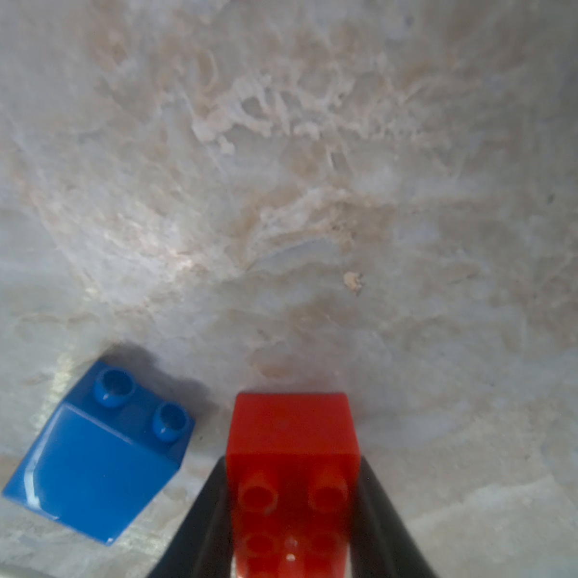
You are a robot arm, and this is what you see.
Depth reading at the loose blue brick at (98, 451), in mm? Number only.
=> 79
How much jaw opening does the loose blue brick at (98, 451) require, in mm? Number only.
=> 31
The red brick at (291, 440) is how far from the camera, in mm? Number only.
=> 78
